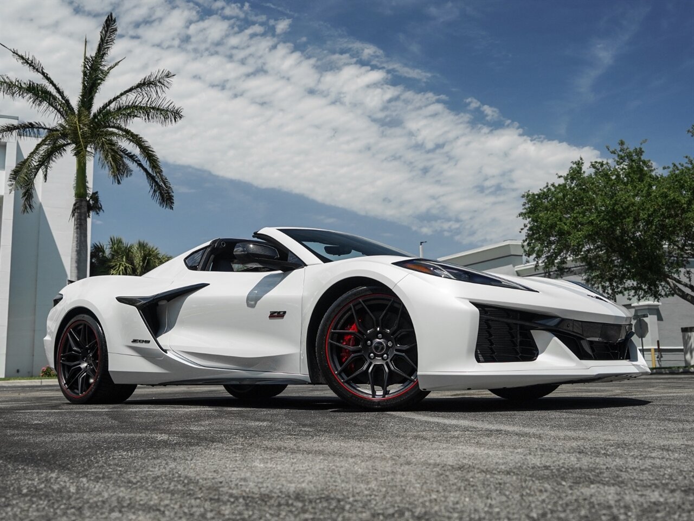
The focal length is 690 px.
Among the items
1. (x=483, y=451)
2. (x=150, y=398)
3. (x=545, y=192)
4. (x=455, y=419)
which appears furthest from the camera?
(x=545, y=192)

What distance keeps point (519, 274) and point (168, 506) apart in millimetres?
41621

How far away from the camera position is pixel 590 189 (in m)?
24.5

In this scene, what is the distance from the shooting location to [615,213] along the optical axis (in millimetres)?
22266

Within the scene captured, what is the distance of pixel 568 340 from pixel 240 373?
222 cm

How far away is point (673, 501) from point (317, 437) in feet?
5.20

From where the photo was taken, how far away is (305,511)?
151 cm

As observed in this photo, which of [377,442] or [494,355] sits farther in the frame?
[494,355]

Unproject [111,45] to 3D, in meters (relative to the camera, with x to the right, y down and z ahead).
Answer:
(-6.90, -6.28, 20.06)

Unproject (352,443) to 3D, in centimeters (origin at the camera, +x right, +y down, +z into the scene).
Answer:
(2, 70, 263)

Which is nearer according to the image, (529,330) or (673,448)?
(673,448)

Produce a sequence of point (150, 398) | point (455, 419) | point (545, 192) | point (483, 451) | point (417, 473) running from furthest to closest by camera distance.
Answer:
point (545, 192) > point (150, 398) > point (455, 419) > point (483, 451) > point (417, 473)

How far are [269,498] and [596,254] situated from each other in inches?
979

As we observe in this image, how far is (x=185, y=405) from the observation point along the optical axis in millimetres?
5094

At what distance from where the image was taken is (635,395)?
5453mm

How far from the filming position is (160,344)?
17.3 feet

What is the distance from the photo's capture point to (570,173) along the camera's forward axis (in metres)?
25.5

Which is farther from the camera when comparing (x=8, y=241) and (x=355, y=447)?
(x=8, y=241)

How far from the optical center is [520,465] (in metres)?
2.02

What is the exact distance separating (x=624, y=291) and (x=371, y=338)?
76.3 feet

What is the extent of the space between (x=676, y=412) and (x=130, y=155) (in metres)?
19.0

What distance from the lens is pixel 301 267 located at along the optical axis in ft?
15.5

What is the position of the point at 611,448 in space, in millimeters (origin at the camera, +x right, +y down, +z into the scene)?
(906, 642, 2348)
